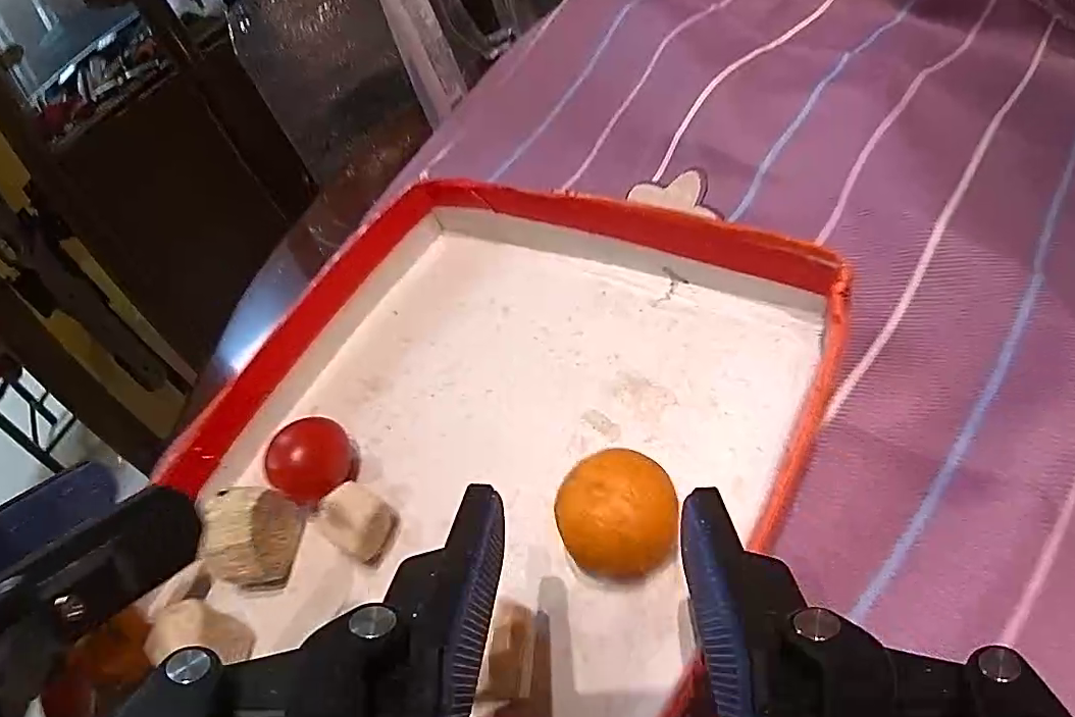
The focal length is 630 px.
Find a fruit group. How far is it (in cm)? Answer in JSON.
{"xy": [616, 500], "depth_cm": 15.8}
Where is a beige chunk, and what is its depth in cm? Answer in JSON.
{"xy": [253, 527], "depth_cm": 17.9}
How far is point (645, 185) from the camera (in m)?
0.281
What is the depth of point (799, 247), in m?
0.194
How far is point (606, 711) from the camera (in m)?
0.145
